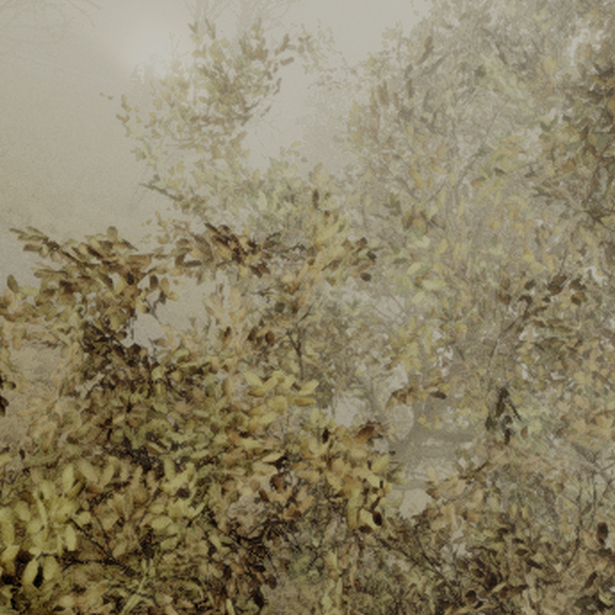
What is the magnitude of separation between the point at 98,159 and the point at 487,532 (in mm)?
21325

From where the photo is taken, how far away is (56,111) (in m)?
23.4

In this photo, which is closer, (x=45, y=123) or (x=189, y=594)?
(x=189, y=594)

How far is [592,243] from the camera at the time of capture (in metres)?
3.72

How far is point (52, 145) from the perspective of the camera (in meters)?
18.8

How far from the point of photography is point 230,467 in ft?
10.2

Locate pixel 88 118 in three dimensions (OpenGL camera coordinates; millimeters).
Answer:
(-8828, 7774, -24528)

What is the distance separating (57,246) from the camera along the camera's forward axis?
408 cm

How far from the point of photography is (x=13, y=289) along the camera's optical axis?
4.32 meters

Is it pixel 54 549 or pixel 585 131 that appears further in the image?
pixel 585 131

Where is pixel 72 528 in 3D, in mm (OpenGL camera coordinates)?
(-949, -907, -2473)

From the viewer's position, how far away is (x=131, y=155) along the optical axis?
25.0 m

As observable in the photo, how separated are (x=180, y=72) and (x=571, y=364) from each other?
5.58m

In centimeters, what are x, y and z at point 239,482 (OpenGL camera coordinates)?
(-32, -87, -292)

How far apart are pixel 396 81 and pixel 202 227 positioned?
47.5ft

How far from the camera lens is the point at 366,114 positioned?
1092 centimetres

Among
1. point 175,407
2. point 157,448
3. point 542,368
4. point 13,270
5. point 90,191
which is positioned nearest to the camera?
point 157,448

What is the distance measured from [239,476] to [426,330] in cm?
199

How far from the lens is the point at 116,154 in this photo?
23623 mm

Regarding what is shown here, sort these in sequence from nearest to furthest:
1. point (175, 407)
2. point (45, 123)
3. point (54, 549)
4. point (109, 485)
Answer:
1. point (54, 549)
2. point (109, 485)
3. point (175, 407)
4. point (45, 123)

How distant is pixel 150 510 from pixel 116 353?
1560mm

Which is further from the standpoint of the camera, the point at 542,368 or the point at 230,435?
the point at 542,368

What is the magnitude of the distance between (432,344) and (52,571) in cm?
288
